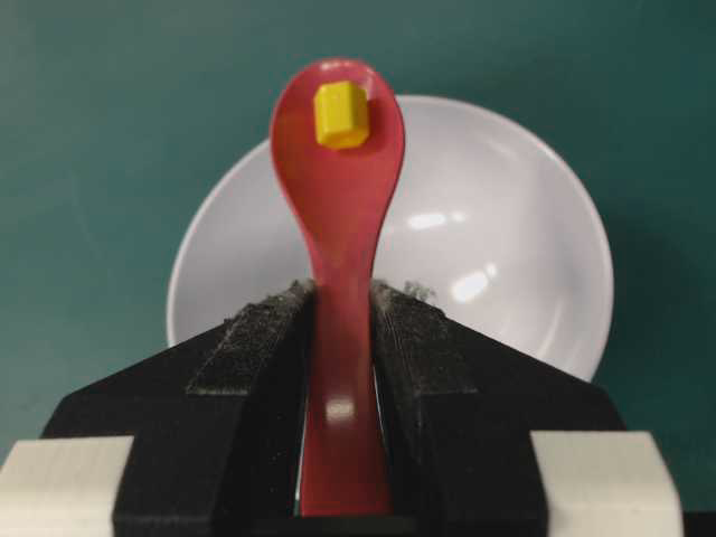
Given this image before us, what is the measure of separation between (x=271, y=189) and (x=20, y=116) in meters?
0.207

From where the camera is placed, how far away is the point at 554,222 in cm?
26.5

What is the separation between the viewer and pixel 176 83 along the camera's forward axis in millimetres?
407

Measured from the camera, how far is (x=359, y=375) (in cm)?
15.6

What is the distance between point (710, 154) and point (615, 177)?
4.1cm

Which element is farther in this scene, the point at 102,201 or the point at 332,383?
the point at 102,201

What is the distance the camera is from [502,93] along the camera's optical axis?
35.8cm

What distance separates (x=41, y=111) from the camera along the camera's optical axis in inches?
16.51

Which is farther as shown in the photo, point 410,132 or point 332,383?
point 410,132

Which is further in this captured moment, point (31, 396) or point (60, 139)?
point (60, 139)

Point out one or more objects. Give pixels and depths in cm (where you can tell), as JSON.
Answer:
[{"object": "block", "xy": [338, 115]}, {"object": "bowl", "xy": [492, 224], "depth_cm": 29.8}, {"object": "spoon", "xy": [338, 214]}]

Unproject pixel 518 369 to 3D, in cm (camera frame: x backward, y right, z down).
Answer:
(-10.1, 2.3, 1.3)

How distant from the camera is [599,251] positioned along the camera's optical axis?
9.35 inches

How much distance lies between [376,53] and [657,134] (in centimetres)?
14.9

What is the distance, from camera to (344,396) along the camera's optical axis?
0.154 metres

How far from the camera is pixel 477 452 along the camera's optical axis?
0.270 feet

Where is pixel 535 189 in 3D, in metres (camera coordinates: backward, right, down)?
(-0.274, 0.069, -0.034)

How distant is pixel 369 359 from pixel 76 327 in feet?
0.767
